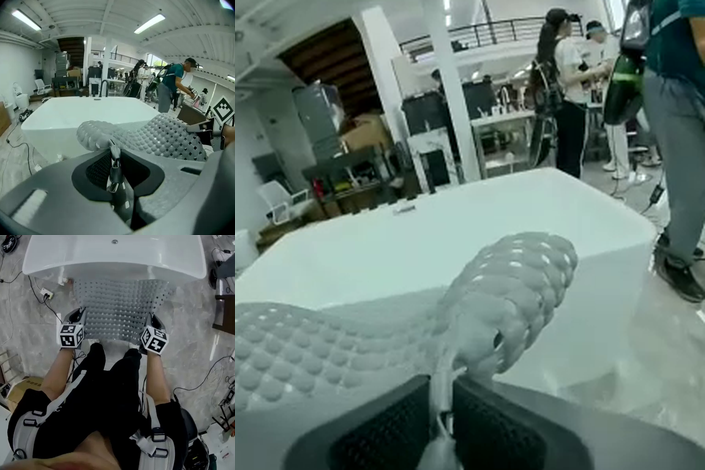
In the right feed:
### The point at (616, 166): less than 5.5 meters from camera?
Yes.

### Length of the straight line joining the point at (595, 318) and the point at (367, 168)? Use metres.
Approximately 3.54 meters.

### Determine whether the point at (373, 152) or the point at (666, 296) is closer to the camera.
The point at (666, 296).

### What's the depth of the point at (595, 318) in this frame? Use metres.
Approximately 0.57 meters.

### Judging by depth only, is the point at (327, 180) nearer to the viewer than the point at (307, 157)?
Yes.

### depth of the point at (367, 168)
Use metres.
Approximately 3.32 meters.

